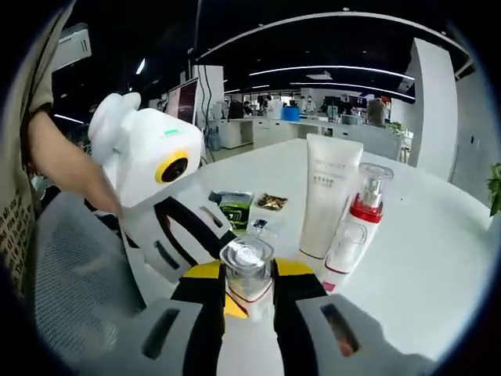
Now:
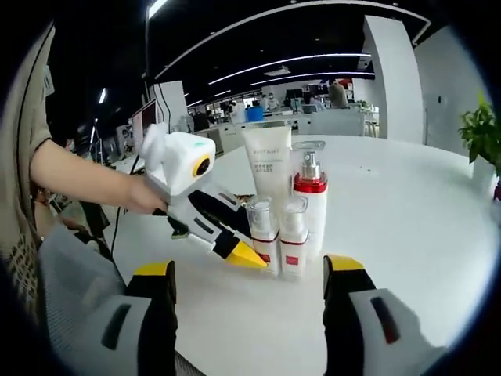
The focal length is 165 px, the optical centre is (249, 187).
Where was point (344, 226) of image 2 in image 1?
[372, 254]
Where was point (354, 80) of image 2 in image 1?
[393, 100]
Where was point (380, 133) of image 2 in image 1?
[410, 160]
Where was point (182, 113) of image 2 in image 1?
[218, 98]
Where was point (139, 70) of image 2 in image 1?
[183, 47]
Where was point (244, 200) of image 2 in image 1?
[276, 202]
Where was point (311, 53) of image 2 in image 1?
[357, 65]
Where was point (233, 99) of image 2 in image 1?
[271, 95]
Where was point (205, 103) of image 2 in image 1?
[242, 92]
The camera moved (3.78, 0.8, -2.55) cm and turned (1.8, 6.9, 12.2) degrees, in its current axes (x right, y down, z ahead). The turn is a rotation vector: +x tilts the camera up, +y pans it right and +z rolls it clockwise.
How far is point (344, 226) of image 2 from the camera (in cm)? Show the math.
In image 1: (372, 254)
Lens distortion: too large to triangulate
Estimated depth ≈ 26.0 cm
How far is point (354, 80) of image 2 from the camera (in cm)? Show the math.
In image 1: (393, 100)
Lens distortion: too large to triangulate
Estimated depth ≈ 349.1 cm
